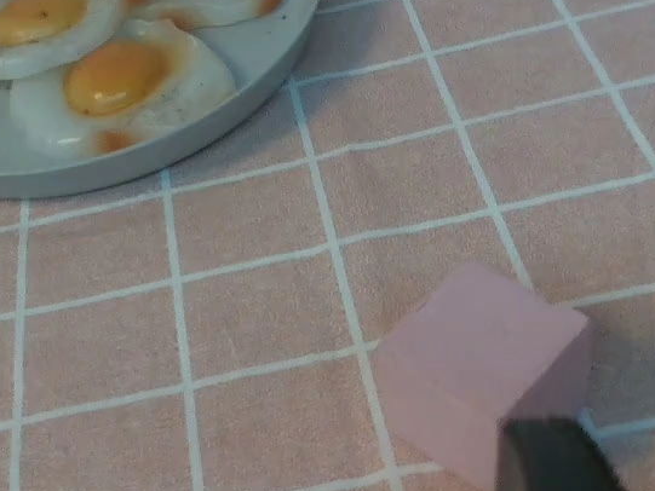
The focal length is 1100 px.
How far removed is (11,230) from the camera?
13.77 inches

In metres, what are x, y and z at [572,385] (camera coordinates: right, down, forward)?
(0.055, 0.032, 0.255)

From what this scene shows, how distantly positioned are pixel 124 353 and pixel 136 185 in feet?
0.233

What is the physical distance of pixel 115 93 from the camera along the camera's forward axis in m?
0.375

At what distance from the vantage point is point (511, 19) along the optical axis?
389 millimetres

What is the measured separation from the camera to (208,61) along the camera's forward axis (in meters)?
0.382

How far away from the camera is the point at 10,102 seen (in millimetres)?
389

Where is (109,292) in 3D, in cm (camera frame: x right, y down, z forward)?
(-6.5, 1.4, 32.4)

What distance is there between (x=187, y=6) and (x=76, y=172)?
3.95 inches

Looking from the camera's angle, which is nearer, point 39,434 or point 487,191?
point 39,434

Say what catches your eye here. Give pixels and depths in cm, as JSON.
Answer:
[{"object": "pink block", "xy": [484, 362], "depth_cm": 24.4}]

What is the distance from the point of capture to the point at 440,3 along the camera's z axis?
40.2cm

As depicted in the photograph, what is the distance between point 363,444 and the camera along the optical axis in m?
0.276

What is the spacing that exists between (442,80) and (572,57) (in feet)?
0.138

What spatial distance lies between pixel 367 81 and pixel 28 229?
0.409ft

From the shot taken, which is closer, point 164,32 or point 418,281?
point 418,281

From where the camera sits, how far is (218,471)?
27.6cm

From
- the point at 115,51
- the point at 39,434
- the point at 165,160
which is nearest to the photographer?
the point at 39,434
